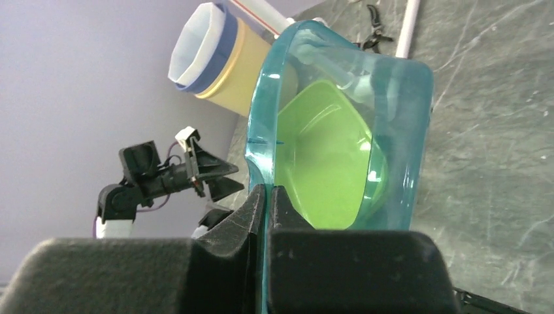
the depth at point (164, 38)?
874 millimeters
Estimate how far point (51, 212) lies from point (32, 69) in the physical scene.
352 millimeters
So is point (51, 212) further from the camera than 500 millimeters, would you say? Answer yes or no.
Yes
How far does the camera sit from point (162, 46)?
871 millimeters
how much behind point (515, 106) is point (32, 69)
232 millimeters
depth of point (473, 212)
438 millimeters
